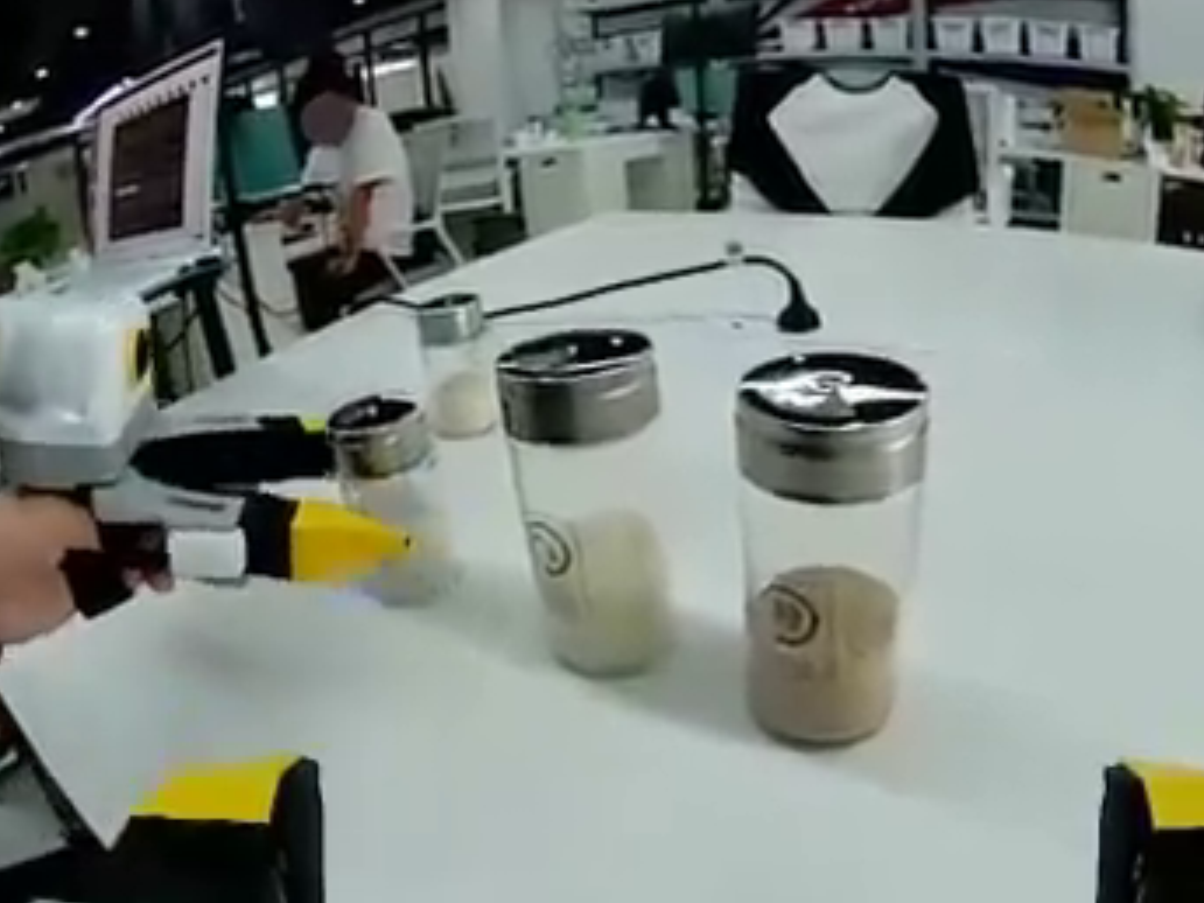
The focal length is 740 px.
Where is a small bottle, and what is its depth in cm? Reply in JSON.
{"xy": [582, 404], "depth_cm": 22.5}
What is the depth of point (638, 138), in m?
3.790
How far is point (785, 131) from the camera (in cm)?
130.1
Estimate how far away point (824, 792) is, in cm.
21.6
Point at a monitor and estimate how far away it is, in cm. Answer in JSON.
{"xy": [152, 124], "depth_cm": 65.2}
